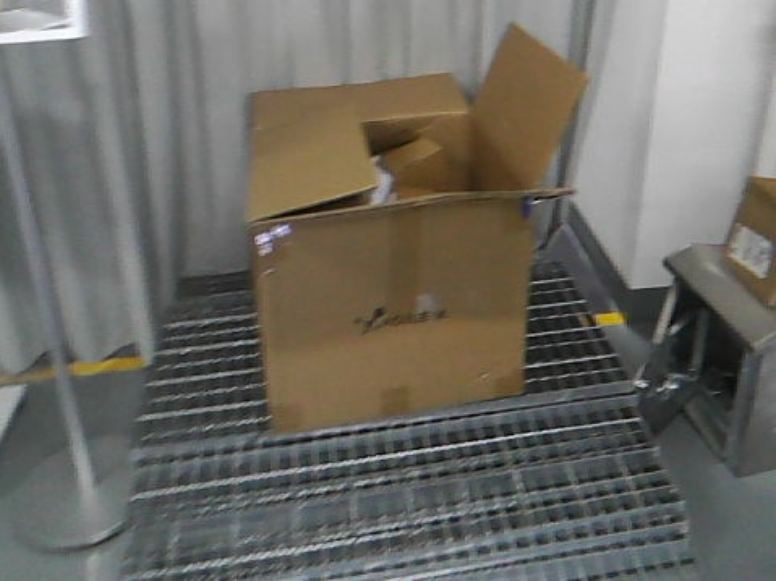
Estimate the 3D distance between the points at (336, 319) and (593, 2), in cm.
99.2
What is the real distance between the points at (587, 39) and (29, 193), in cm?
138.8
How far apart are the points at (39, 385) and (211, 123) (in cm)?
76.8
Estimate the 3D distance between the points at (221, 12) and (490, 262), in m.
0.882
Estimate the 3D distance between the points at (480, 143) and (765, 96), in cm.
71.6
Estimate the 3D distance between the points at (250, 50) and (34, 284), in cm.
78.9
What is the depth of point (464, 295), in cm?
148.0
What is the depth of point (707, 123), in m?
1.940
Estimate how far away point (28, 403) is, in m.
1.878
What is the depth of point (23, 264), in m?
1.921
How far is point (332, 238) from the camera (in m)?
1.388
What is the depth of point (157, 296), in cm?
198.6
